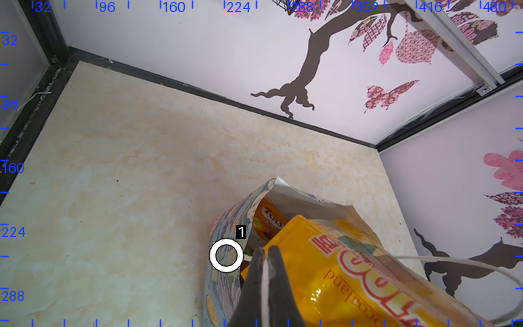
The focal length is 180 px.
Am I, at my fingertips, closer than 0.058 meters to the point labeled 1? No
